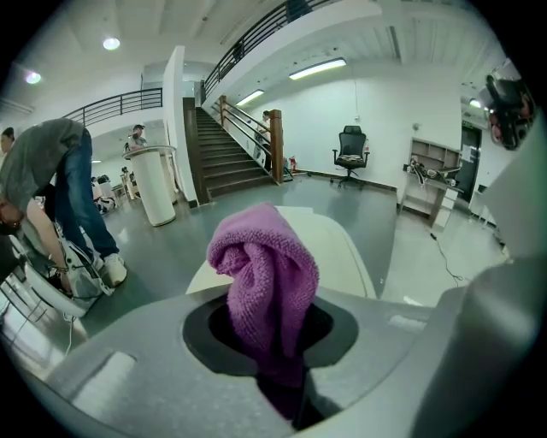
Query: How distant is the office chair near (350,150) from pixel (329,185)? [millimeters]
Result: 809
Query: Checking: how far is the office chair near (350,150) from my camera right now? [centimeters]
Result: 203.7
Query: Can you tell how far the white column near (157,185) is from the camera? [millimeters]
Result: 960
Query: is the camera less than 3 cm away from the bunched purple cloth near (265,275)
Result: no
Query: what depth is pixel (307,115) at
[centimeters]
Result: 253.8
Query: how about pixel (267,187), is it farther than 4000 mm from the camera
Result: no
